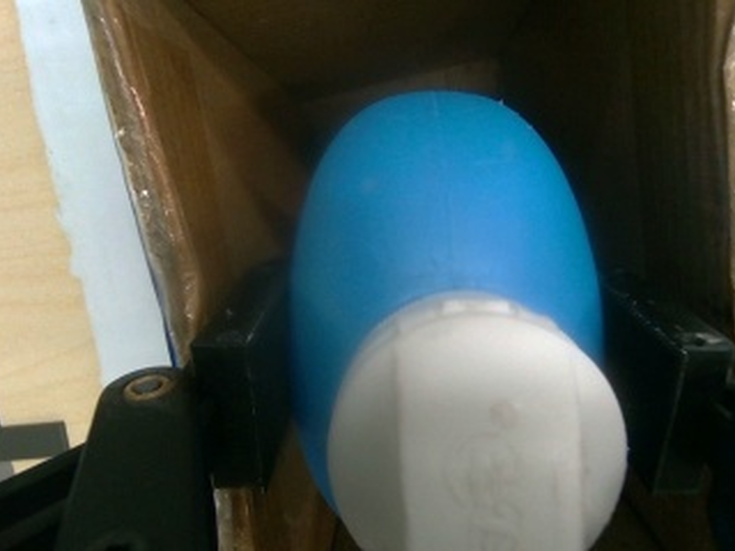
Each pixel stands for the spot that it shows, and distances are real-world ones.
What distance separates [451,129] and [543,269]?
3.0cm

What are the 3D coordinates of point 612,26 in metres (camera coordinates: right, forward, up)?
(0.055, 0.109, 0.056)

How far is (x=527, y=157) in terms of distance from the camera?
0.286 feet

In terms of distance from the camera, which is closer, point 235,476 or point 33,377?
point 235,476

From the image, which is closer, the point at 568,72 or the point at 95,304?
the point at 568,72

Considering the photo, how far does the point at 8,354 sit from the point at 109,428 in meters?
0.283

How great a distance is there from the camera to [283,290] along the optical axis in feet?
0.295

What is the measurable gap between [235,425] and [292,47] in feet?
0.378

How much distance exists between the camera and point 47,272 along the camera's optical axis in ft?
0.909

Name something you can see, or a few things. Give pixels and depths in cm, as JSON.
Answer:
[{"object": "blue bottle", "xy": [442, 265], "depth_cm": 7.4}, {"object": "white cap", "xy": [483, 425], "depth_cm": 5.7}]

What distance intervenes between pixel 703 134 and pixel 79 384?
31.1 centimetres

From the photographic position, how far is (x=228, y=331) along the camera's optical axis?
7.5cm

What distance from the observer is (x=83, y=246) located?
26.6 centimetres

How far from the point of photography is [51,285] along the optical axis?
27.8cm

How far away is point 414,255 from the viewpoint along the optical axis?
0.076m

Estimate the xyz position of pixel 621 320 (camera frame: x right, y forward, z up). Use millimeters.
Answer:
(43, 83, -8)

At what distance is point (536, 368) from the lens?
0.060 meters

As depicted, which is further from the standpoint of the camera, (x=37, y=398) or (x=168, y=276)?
(x=37, y=398)
